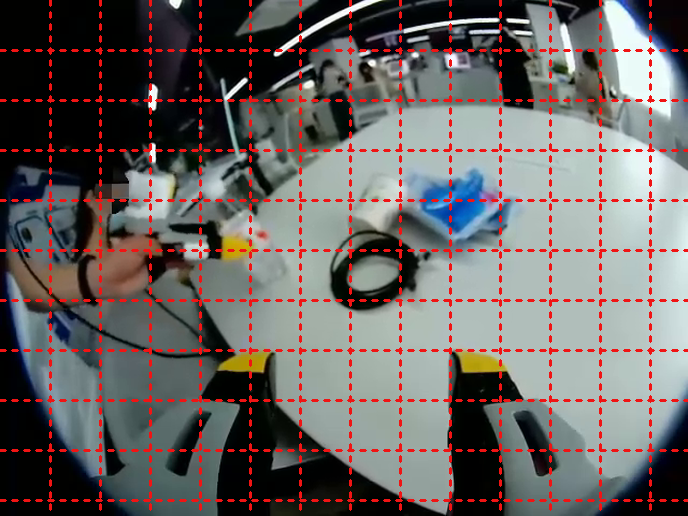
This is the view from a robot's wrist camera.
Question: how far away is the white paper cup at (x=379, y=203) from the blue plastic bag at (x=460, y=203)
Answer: 11.1 centimetres.

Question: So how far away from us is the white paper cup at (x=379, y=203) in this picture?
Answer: 29.6 centimetres.

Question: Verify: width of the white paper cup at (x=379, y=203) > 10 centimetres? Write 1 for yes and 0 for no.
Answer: 0

